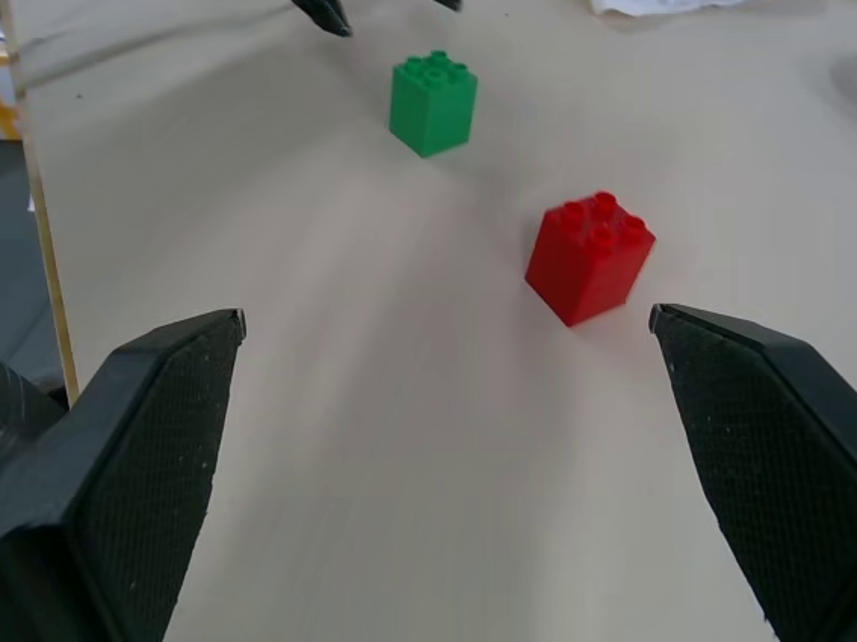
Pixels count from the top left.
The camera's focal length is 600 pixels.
In image coordinates, must the green cube at pixel (434, 89) move up or down to reach the red cube at pixel (591, 250)?
Answer: Down.
Given that the green cube at pixel (434, 89) won't move, must the red cube at pixel (591, 250) go left or right to reach it?
Answer: Left.
Does the green cube at pixel (434, 89) measure more than 2.2 centimetres in width? Yes or no?
Answer: Yes.
Is the red cube at pixel (591, 250) wider than 10 centimetres across? Yes or no?
Answer: No.
